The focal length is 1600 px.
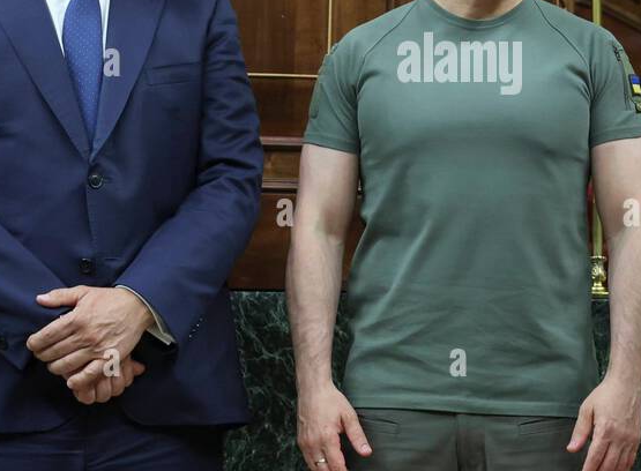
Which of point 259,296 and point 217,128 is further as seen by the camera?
point 259,296

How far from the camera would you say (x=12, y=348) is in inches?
83.5

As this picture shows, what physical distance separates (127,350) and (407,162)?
0.43m

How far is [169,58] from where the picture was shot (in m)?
2.28

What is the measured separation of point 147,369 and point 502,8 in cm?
69

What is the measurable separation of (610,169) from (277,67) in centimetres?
114

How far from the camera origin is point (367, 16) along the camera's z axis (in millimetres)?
3164

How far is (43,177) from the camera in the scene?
220 centimetres

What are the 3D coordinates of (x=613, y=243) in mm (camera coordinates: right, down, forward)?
(393, 11, 2129)

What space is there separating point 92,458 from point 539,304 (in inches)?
24.1

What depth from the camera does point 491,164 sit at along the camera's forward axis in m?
2.08

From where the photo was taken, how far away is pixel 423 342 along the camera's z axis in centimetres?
205

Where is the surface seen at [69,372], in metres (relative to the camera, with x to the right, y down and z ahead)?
(-0.32, 0.17, 2.09)

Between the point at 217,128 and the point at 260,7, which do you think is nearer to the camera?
the point at 217,128

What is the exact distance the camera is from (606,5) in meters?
5.38

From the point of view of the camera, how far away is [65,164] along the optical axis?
220 centimetres

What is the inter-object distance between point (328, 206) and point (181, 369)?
0.96 ft

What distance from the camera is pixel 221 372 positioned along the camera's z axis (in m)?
2.19

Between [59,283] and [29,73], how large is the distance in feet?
1.00

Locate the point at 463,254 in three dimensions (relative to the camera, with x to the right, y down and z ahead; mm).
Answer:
(184, 25, 2062)

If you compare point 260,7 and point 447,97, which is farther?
point 260,7
